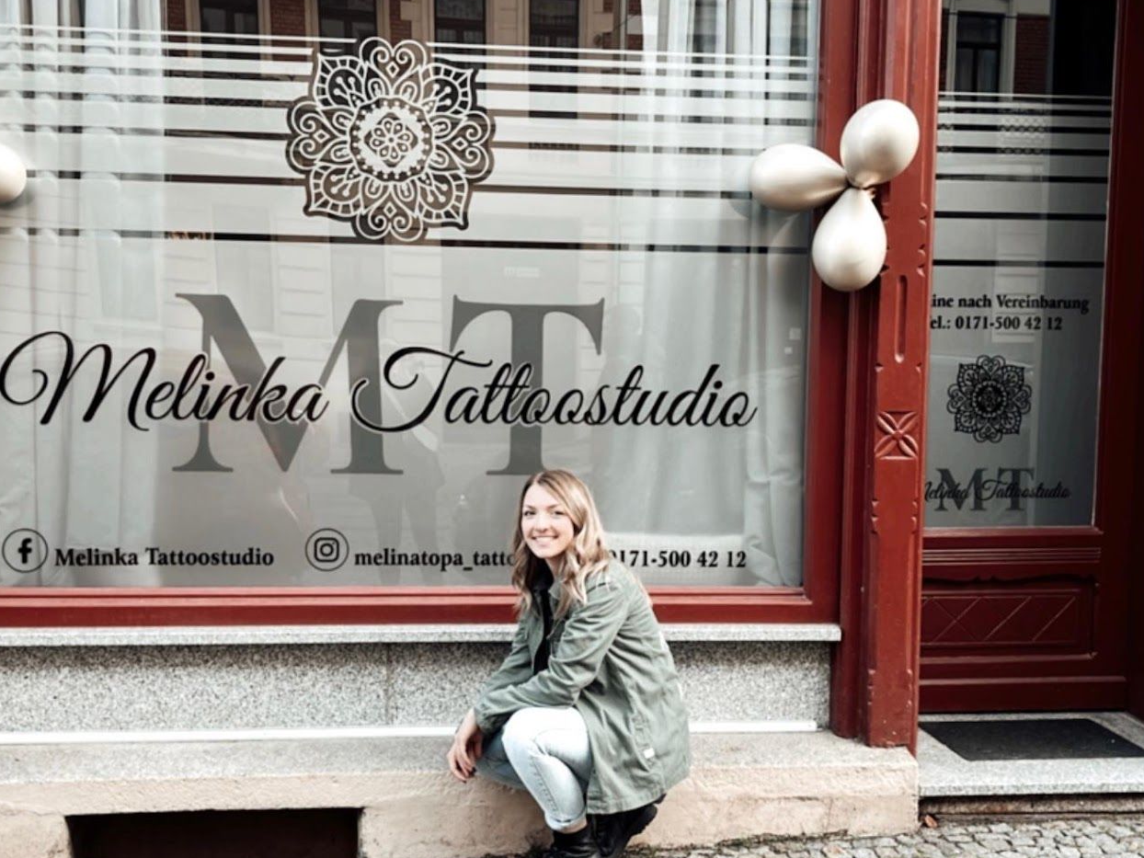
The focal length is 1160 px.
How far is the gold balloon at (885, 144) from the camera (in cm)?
396.5
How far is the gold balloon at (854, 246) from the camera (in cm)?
410.5
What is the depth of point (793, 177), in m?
4.180
